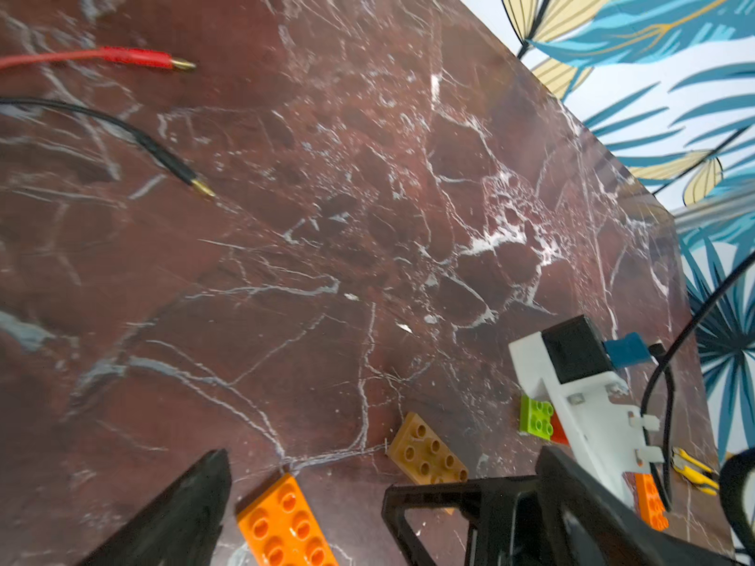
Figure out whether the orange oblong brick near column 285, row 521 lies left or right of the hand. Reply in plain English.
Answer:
Looks like left.
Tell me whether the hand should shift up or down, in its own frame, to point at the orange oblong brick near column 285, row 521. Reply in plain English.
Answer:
It's down in the gripper's frame.
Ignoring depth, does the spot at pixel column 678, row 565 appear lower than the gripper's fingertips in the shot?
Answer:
Yes.
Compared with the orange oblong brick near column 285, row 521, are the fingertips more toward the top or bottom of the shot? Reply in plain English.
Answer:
The fingertips are nearer the top of the shot than the orange oblong brick near column 285, row 521.
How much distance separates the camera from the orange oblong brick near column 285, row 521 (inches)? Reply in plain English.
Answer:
Estimated at 6.6 inches.
